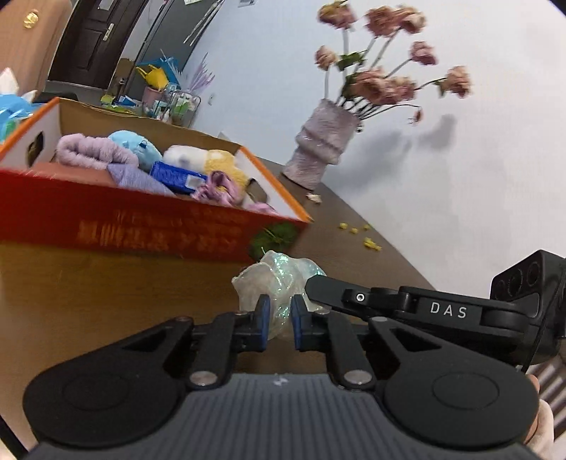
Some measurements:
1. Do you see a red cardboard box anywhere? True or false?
True.
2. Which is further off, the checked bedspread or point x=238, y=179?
Not in view.
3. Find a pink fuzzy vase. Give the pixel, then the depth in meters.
x=324, y=145, 0.630 metres
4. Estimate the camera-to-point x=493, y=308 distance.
About 0.098 metres.
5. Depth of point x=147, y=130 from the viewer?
About 0.331 metres.
